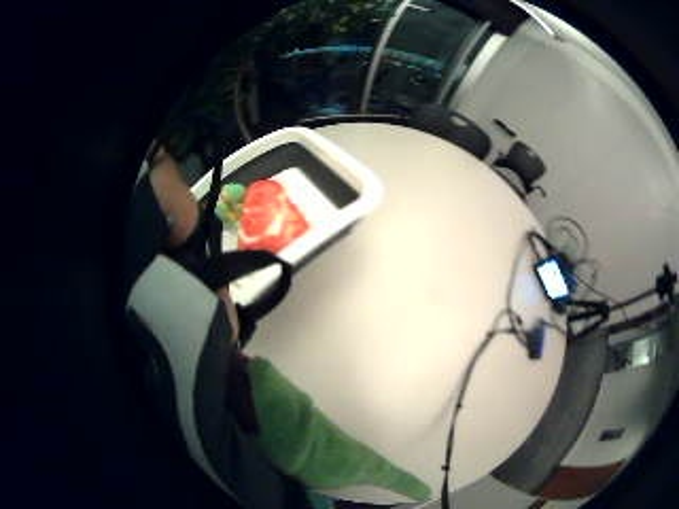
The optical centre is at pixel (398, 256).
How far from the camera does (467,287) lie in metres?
0.339

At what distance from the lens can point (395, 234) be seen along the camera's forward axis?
345 mm

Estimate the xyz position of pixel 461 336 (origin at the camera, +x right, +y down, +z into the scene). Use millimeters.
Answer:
(118, 148, 288)

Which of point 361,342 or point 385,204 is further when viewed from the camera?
point 385,204

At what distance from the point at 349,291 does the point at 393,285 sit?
76mm

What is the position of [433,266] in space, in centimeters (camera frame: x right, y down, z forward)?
(7.0, 1.9, 33.6)

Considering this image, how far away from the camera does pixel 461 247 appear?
1.252 ft

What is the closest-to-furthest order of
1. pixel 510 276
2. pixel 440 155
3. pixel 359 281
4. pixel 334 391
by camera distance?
pixel 334 391, pixel 359 281, pixel 510 276, pixel 440 155

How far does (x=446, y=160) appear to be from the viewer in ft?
1.823

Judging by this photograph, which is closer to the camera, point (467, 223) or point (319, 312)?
point (319, 312)

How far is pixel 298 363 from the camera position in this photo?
192mm

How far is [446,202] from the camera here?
17.22 inches

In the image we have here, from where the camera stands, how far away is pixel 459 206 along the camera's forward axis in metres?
0.445

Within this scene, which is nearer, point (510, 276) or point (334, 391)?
point (334, 391)

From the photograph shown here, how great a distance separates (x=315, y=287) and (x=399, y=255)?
0.529ft

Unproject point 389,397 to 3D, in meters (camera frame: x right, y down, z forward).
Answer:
(-0.013, 0.218, 0.210)

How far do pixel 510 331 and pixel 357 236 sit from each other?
1.281ft

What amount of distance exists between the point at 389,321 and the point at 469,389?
213 millimetres

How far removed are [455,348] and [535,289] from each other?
1.122ft

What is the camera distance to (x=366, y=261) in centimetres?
30.0

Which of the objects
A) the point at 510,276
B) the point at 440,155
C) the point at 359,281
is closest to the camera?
the point at 359,281

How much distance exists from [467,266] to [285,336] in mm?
369

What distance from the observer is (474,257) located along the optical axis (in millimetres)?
380
